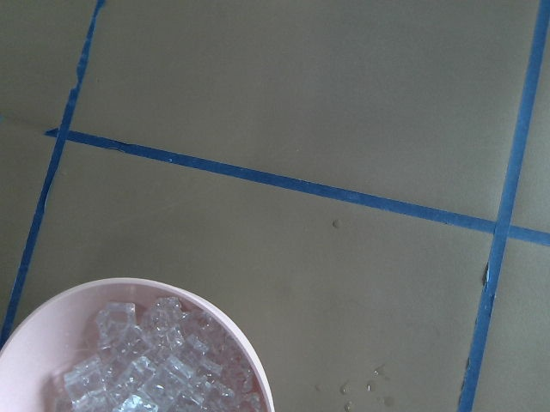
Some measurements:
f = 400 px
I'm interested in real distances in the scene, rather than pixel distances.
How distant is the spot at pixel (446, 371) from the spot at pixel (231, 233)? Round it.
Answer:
0.21 m.
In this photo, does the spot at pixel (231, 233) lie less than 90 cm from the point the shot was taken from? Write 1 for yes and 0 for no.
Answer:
1
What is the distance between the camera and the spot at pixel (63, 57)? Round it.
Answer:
0.39 m.
